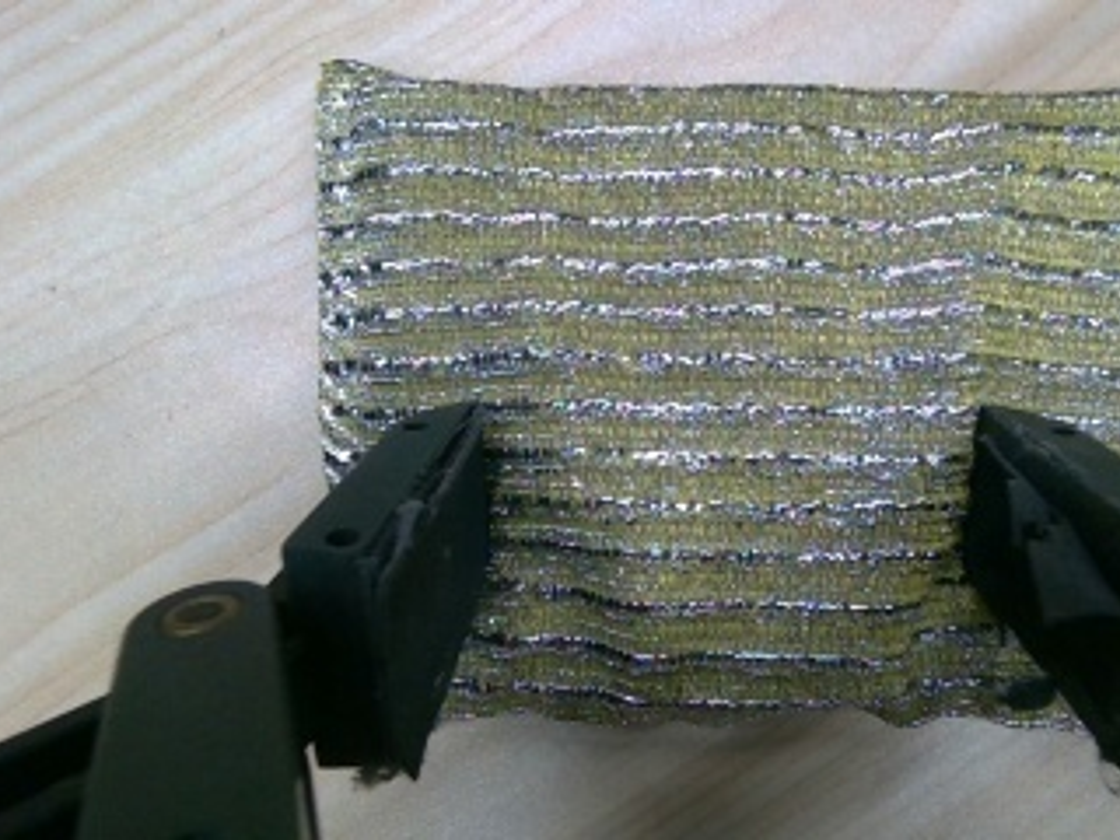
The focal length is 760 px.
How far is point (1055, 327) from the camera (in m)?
0.095
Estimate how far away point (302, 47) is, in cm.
11.9
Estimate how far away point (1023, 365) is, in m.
0.095
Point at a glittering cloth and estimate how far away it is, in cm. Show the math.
Position in the image: (729, 278)
Opposite edges: (780, 704), (782, 88)
Size in pixels = sqrt((782 - 780)**2 + (704 - 88)**2) = 616 px
True size ~ 7.9 cm
Distance = focal length * true size / size in pixels = 760 * 7.9 / 616 = 9.7 cm
